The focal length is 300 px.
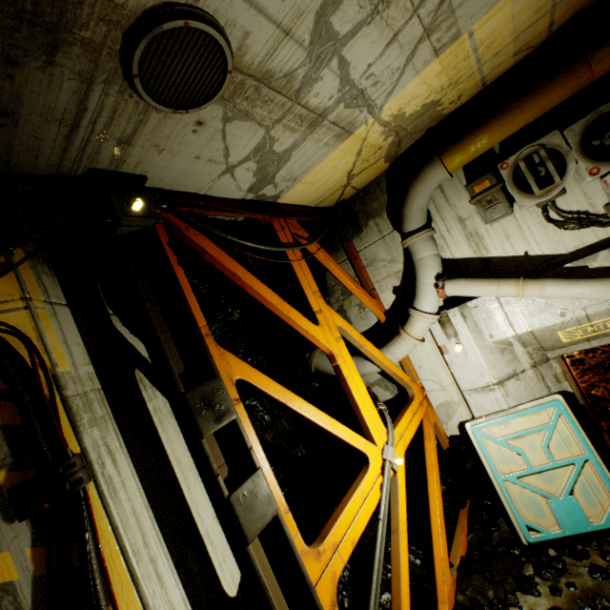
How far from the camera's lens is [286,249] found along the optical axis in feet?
16.3

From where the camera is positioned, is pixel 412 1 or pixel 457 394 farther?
pixel 457 394

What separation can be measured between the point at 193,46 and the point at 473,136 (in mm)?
4436

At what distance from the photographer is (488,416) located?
553 cm

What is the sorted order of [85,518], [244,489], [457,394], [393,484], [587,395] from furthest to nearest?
[587,395]
[457,394]
[393,484]
[244,489]
[85,518]

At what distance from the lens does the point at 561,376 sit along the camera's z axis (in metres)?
5.59

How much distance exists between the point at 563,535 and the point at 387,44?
7.25 metres

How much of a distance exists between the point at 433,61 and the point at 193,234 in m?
3.62

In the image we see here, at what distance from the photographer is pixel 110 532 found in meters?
2.17

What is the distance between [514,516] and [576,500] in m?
0.94

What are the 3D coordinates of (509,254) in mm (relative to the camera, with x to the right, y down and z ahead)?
(3663, -897, 5465)

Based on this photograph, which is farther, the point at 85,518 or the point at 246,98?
the point at 246,98

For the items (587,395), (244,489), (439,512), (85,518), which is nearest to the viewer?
(85,518)

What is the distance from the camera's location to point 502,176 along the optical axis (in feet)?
15.8

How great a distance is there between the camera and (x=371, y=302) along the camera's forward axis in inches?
261

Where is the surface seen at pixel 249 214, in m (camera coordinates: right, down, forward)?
(-0.89, -1.45, 4.89)

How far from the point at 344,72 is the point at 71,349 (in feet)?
12.4

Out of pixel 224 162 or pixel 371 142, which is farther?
pixel 371 142

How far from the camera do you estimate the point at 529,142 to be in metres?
5.00

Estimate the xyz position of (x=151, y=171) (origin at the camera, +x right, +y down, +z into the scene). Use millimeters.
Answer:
(-1687, -1467, 3342)

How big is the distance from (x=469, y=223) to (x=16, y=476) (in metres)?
6.74

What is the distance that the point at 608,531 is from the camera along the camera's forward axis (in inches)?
188

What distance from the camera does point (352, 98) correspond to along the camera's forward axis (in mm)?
3703
